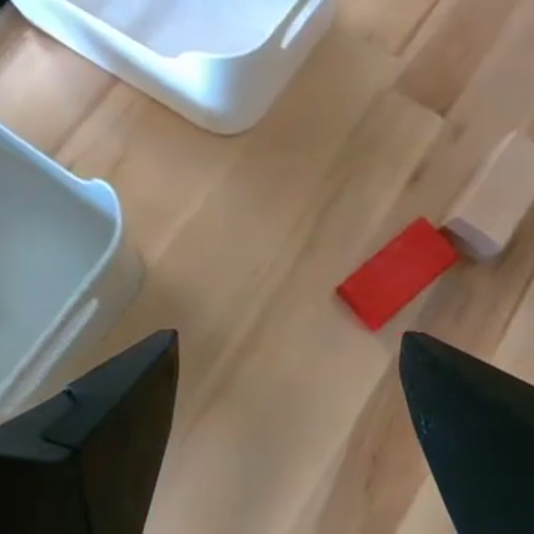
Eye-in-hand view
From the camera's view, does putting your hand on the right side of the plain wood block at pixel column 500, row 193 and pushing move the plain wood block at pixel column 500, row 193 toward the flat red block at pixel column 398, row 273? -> yes
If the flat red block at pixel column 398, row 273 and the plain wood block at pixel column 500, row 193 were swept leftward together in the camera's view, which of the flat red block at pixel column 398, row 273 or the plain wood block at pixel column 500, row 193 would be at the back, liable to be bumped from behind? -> the plain wood block
